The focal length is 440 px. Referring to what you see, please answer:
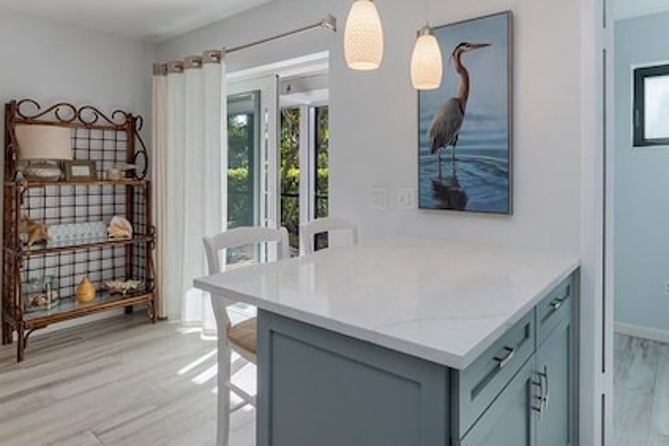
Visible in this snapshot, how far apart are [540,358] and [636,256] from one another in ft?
7.56

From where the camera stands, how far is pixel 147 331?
12.2 feet

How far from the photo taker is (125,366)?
3111mm

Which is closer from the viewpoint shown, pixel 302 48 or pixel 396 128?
pixel 396 128

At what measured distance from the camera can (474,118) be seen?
1.97 meters

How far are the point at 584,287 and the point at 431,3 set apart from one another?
5.03ft

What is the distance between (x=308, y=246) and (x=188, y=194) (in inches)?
63.1

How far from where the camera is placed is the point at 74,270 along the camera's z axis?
3.90 meters

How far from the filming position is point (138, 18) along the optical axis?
3.43 meters

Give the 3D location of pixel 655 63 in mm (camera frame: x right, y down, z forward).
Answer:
(2332, -1154, 2807)

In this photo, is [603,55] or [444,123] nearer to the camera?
[603,55]

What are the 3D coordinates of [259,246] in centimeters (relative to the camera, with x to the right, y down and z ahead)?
(-60, 17, 376)

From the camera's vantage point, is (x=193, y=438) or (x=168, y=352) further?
(x=168, y=352)

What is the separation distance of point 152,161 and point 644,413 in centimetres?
396

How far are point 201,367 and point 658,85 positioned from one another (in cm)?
373

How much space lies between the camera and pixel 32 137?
3240mm

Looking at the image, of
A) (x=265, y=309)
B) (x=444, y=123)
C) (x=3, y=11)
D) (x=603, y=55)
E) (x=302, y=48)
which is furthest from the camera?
(x=3, y=11)

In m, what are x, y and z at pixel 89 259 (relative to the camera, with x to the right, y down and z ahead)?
(-2.01, 0.27, 3.96)

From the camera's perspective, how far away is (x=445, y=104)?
2.06m

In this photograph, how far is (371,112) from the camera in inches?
95.3

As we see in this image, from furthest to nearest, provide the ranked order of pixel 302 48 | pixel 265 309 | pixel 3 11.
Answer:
1. pixel 3 11
2. pixel 302 48
3. pixel 265 309

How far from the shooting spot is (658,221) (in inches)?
114

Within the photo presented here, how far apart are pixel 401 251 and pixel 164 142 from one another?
2.58 meters
